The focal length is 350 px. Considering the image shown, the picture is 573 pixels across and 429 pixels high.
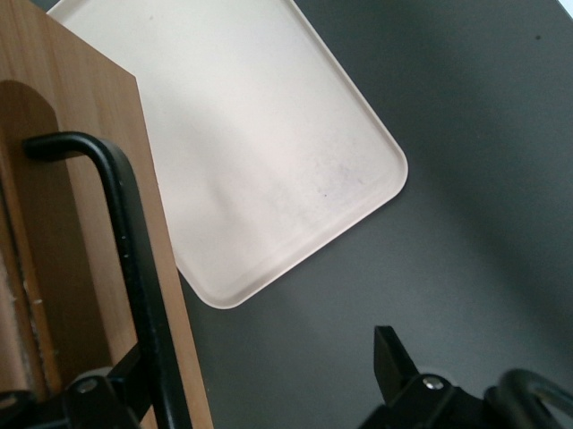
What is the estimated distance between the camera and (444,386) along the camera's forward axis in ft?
0.307

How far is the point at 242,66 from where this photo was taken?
0.368m

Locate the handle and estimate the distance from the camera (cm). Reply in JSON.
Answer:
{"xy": [134, 268], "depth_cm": 11.8}

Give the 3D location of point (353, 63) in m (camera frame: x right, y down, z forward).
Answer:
(0.065, -0.158, 0.358)

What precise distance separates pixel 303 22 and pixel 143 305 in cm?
33.9

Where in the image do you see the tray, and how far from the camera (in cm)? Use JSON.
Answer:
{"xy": [242, 134], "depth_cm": 37.5}

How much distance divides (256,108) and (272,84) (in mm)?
31

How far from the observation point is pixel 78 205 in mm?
144

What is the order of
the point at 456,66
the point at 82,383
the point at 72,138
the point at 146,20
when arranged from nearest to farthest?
1. the point at 82,383
2. the point at 72,138
3. the point at 456,66
4. the point at 146,20

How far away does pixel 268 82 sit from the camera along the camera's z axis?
1.205 ft

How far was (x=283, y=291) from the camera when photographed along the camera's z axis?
0.386 meters

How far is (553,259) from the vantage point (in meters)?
0.358

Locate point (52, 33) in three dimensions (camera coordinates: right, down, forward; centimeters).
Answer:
(-10.6, -8.1, 15.2)

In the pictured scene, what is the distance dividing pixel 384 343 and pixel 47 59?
176 millimetres

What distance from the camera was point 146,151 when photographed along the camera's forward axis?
0.217 m

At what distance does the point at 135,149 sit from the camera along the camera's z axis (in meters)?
0.203

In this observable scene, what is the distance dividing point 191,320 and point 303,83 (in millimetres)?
294

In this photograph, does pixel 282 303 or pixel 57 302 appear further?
pixel 282 303

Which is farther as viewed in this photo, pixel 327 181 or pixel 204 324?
pixel 204 324
